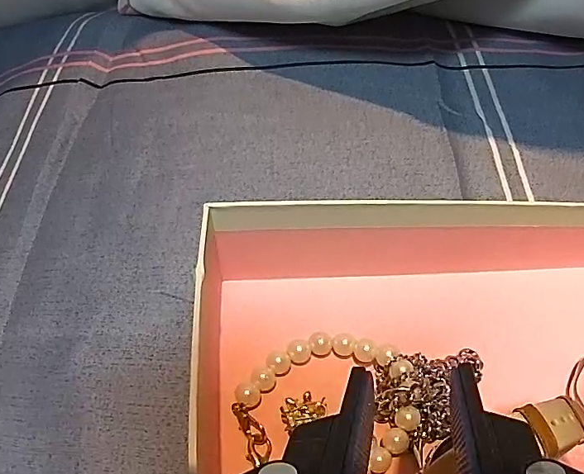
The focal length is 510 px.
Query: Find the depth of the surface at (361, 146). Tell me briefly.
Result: Depth: 27.9cm.
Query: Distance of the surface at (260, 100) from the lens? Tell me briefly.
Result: 30.8cm, roughly.
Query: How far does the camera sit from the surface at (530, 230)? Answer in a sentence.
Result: The camera is 20.6cm from the surface at (530, 230).
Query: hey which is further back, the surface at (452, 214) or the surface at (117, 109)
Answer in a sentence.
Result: My answer is the surface at (117, 109).
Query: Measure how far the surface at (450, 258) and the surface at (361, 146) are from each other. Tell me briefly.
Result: 9.1cm
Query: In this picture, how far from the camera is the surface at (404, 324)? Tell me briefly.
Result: 21.3cm.
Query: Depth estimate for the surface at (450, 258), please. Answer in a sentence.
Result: I'd say 22.0cm.
